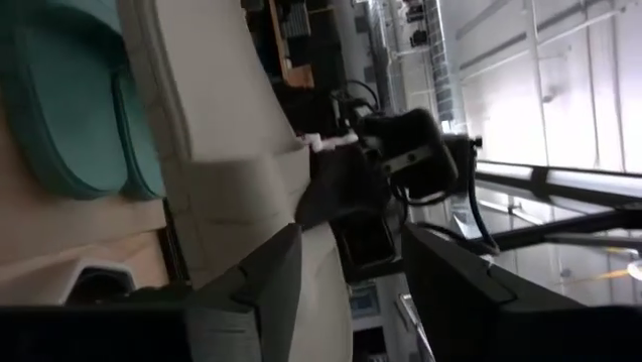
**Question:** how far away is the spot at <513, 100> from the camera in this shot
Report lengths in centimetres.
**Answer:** ~308.1 centimetres

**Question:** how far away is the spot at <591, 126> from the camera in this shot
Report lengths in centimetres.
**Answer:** ~231.3 centimetres

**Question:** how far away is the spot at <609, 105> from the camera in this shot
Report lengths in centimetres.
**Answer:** ~215.7 centimetres

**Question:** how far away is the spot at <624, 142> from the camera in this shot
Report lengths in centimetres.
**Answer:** ~209.1 centimetres

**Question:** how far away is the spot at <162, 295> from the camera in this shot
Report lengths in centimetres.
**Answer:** ~29.0 centimetres

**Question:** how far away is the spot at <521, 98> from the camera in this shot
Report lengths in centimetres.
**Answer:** ~296.9 centimetres

